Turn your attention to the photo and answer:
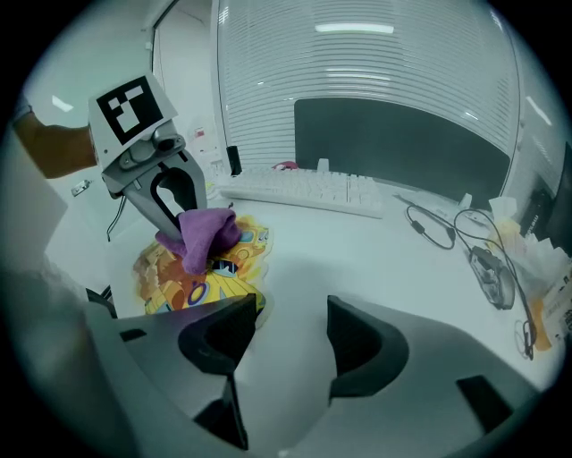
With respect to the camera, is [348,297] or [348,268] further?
[348,268]

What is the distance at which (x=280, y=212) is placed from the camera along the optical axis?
0.25 metres

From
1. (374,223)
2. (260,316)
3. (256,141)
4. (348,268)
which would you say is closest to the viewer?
(260,316)

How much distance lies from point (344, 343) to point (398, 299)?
0.284 ft

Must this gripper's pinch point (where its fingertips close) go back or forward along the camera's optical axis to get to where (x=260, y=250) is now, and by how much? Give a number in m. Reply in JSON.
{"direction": "forward", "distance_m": 0.061}

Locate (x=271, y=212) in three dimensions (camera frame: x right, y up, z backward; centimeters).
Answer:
(-3.1, 3.1, -24.7)

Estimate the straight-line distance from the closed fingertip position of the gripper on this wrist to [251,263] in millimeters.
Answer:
58

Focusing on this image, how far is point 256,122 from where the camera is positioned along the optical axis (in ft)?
1.51

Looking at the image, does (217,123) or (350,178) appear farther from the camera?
(217,123)

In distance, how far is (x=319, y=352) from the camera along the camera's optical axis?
7.8 cm

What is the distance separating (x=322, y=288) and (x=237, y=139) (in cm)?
68.3

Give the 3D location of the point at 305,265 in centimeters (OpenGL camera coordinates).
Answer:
(1.9, -4.0, -14.7)

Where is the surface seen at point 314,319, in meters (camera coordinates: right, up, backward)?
(0.022, -0.076, -0.099)

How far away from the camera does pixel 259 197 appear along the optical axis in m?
0.28

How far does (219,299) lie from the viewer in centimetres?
11.4

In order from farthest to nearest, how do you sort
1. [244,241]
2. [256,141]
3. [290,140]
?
1. [256,141]
2. [290,140]
3. [244,241]

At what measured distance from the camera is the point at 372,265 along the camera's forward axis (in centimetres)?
14.1

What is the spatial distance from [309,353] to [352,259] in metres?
0.11

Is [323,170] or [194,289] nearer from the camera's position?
[194,289]

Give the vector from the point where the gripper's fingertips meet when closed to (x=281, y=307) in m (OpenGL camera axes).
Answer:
(0.001, -0.016, -0.003)

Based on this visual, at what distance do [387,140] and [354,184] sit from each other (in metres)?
0.23

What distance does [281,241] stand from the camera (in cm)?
18.0

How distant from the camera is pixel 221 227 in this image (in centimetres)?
14.1

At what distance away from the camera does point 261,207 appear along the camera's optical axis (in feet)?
0.88

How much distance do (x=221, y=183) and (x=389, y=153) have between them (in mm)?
548

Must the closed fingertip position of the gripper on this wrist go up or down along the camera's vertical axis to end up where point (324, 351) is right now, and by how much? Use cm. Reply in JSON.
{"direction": "down", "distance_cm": 3.8}

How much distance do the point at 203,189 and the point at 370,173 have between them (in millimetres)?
466
